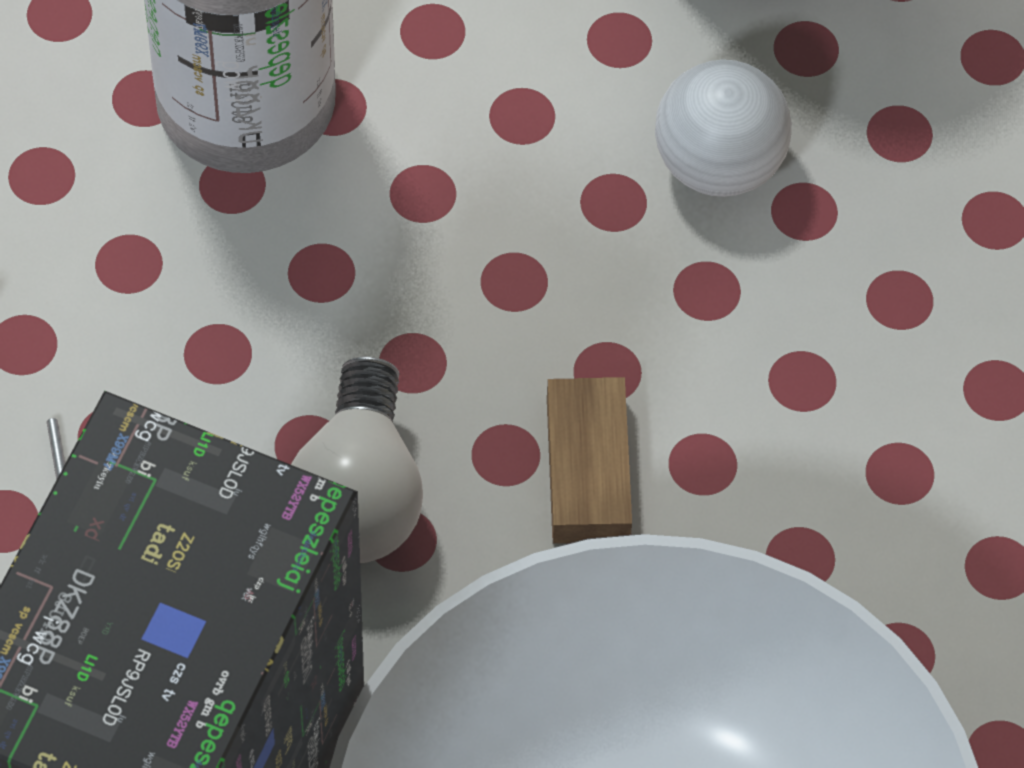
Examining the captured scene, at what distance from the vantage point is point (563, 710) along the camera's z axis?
111.1 cm

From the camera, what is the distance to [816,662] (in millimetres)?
1096

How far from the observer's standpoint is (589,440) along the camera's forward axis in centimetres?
115.1

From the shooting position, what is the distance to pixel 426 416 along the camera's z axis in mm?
1167

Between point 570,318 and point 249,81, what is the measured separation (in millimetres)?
116

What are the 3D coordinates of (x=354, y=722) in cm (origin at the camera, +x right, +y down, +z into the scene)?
(-4.1, 8.8, 106.2)

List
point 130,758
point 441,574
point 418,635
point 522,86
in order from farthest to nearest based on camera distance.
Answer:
point 522,86
point 441,574
point 418,635
point 130,758

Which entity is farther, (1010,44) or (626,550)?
(1010,44)

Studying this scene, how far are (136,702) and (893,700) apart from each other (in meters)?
0.235

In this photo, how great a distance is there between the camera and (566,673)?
1.108 m

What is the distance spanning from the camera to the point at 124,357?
46.22 inches

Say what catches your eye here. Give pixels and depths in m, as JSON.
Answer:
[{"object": "bulb", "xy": [369, 456], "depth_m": 1.119}, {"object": "block", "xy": [588, 459], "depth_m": 1.148}]

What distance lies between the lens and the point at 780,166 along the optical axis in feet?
3.960

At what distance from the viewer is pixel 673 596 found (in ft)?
3.606

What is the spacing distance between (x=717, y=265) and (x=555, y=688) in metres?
0.152

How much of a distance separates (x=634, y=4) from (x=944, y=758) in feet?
0.913

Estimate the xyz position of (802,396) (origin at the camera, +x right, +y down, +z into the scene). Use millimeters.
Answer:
(83, 4, 1172)

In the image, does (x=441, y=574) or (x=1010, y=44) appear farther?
(x=1010, y=44)
